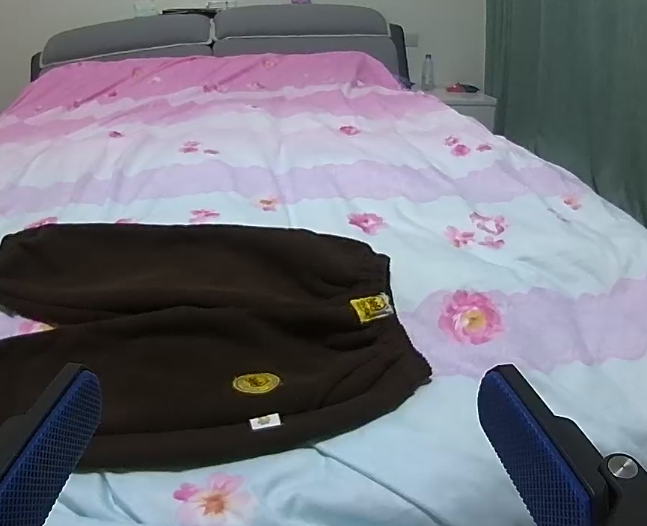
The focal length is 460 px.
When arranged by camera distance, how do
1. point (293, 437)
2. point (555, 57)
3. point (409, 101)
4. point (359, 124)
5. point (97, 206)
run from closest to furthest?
point (293, 437) < point (97, 206) < point (359, 124) < point (409, 101) < point (555, 57)

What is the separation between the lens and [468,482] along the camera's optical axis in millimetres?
343

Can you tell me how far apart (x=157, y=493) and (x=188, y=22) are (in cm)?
223.4

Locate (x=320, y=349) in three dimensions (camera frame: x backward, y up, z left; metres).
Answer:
(-0.484, -0.092, 0.003)

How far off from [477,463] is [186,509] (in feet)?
0.789

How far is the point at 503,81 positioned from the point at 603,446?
230.7 centimetres

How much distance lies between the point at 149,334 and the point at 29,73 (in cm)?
250.5

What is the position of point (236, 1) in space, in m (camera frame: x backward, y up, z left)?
(-2.174, 1.411, 0.453)

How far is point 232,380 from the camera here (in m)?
0.422

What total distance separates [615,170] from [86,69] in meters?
2.256

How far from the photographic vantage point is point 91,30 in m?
1.920

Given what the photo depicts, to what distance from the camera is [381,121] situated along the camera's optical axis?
114.6 cm

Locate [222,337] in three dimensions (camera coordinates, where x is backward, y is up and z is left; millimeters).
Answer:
(-475, -80, 105)

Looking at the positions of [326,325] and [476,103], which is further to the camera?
[476,103]

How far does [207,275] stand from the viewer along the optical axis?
21.42 inches

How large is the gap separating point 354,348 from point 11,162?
3.182 feet

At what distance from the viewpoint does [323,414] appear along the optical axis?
1.283 feet

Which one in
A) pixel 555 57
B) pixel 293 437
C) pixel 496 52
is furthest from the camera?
pixel 496 52

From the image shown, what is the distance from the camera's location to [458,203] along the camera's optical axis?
0.761 m

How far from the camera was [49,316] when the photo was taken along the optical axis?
1.634 ft

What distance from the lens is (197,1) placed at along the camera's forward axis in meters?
2.140

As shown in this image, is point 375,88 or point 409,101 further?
point 375,88

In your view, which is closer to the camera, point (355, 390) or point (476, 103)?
point (355, 390)
